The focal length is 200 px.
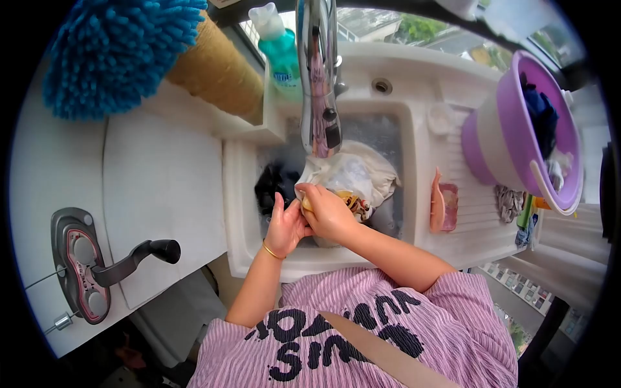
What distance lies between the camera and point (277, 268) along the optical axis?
0.40m

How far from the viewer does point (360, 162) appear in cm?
50.7

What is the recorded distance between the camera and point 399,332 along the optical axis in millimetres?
182

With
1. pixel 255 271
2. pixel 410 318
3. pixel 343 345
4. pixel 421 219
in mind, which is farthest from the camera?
pixel 421 219

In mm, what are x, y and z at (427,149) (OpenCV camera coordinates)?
(295, -116, 444)

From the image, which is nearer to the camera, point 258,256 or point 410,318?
point 410,318

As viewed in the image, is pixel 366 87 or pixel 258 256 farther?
pixel 366 87

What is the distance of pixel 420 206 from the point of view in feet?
1.50

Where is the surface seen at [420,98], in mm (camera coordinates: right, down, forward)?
(295, -263, 446)

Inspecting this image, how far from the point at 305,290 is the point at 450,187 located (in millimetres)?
441

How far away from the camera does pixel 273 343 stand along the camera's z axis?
206 mm

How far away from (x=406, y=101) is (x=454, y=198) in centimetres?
29.2

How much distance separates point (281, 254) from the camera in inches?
15.74

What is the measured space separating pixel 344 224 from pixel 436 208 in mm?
255

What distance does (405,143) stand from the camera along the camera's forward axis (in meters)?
0.49

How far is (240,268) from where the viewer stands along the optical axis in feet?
1.70

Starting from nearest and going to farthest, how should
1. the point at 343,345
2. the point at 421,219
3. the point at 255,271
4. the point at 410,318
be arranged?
the point at 343,345
the point at 410,318
the point at 255,271
the point at 421,219

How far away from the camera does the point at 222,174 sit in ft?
1.62

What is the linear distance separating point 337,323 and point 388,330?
0.07 meters

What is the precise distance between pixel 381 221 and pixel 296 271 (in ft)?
0.87

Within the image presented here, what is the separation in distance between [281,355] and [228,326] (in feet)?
0.61

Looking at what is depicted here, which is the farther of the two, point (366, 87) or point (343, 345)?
point (366, 87)

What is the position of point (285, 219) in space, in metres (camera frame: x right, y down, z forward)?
(-0.057, 0.051, 0.403)
